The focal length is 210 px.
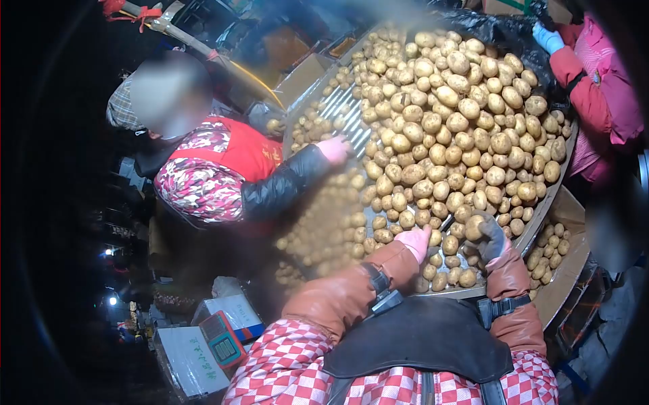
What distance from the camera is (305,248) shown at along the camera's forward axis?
75.6cm

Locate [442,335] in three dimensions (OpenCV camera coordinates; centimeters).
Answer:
(14.4, 18.3, 21.3)

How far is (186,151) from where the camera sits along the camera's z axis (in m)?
0.450

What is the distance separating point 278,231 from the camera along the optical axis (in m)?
0.831

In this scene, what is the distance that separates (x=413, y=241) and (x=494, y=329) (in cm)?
29.8

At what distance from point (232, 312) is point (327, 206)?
807mm

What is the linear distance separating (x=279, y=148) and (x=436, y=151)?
2.037 ft

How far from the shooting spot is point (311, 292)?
325mm

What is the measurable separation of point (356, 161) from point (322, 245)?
32.1cm

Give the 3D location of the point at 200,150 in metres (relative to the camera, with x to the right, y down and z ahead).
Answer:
(-0.377, -0.145, 0.474)

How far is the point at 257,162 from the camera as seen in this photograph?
627 millimetres

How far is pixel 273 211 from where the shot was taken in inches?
22.76

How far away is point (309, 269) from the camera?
2.444 ft

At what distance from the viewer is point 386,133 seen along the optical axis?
608 millimetres

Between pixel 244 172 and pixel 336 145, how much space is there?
0.980 feet

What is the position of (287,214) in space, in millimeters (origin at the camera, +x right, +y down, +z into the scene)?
(-193, 47, 804)

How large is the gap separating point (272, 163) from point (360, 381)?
686 millimetres

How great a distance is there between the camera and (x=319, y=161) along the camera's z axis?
598mm
